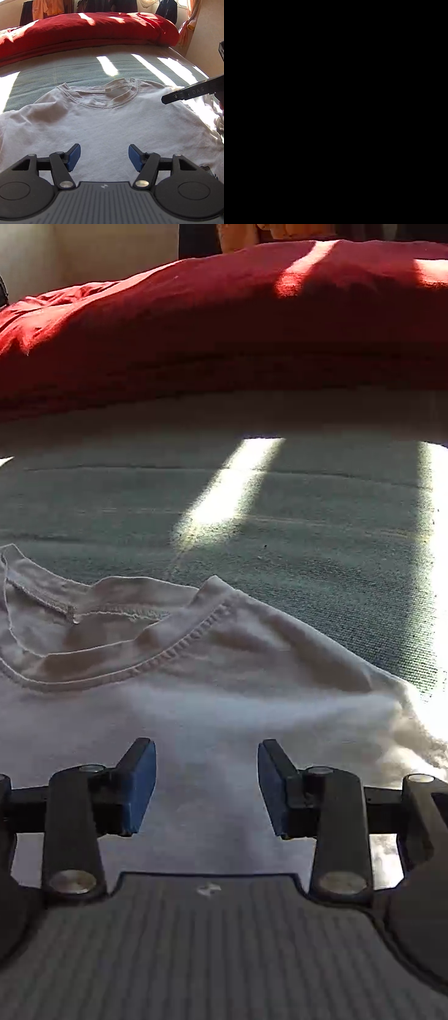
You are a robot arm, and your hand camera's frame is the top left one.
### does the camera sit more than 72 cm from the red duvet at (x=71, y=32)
No

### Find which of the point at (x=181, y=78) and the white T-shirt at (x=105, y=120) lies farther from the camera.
The point at (x=181, y=78) lies farther out.

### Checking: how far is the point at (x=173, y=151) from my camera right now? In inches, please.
Estimated at 7.8 in.

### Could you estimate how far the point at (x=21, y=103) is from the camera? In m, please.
0.244 m or so.

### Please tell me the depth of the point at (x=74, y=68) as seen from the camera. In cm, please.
It's about 36.8 cm away.

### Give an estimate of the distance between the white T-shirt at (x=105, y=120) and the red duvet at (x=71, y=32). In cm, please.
Around 44.6 cm.

